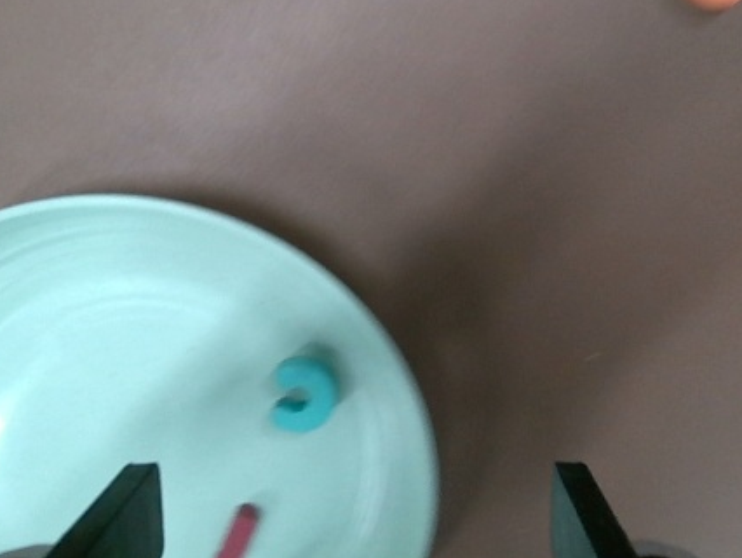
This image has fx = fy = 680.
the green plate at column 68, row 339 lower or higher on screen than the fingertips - Higher.
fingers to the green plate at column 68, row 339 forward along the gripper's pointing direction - 2.4 inches.
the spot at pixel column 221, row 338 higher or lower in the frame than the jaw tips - Higher.
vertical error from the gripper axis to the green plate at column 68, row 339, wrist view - Up by 0.7 inches.
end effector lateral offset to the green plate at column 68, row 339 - Left by 4.0 inches.
